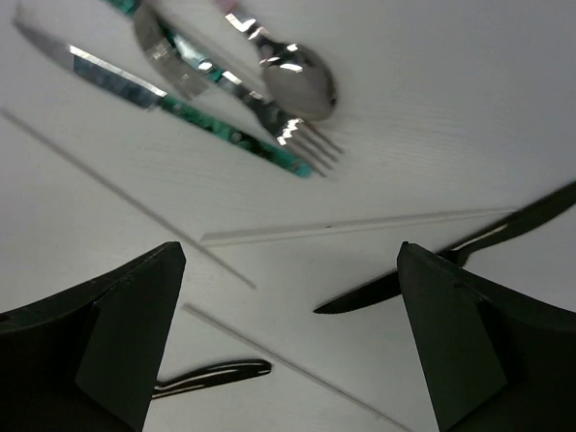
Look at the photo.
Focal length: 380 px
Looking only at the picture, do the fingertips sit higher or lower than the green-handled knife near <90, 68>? lower
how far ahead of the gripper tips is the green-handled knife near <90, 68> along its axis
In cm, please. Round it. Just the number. 16
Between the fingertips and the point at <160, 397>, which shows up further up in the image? the fingertips
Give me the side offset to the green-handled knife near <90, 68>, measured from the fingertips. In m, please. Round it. 0.14 to the left
